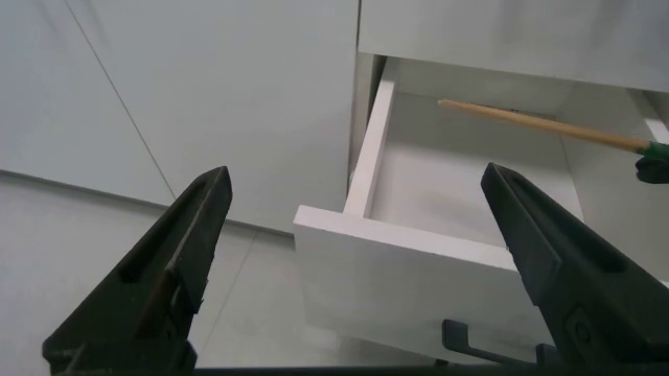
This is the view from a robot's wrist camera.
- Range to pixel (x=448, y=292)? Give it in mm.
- Its depth is about 259 millimetres.
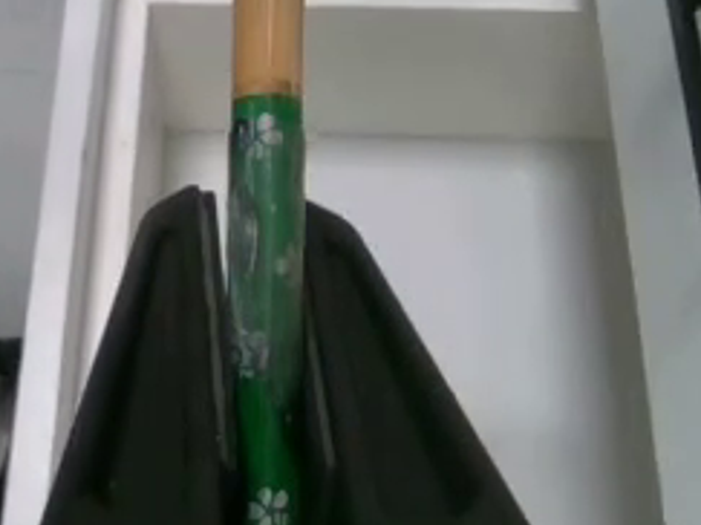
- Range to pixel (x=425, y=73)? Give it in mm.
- Its depth is about 542 millimetres.
